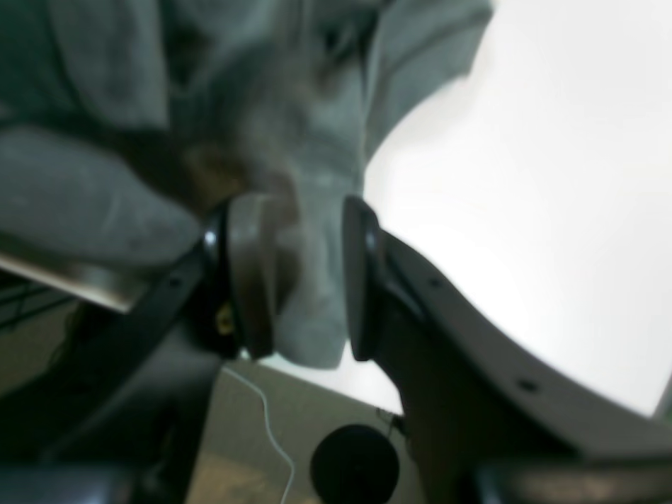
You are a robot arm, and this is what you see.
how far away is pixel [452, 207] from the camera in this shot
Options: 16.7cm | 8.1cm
16.7cm
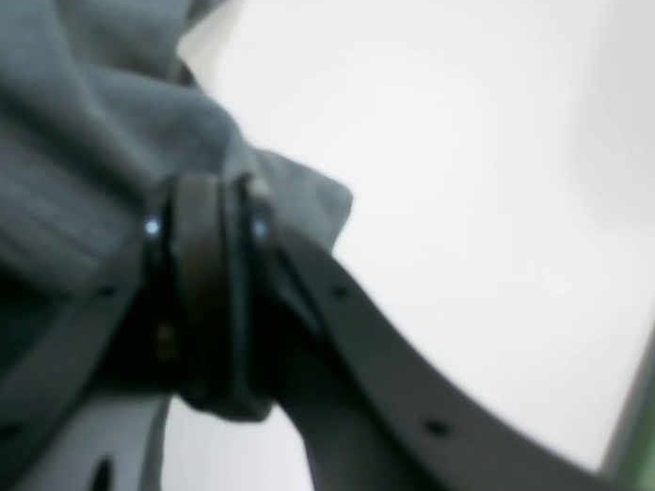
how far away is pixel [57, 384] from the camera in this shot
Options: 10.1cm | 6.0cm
6.0cm
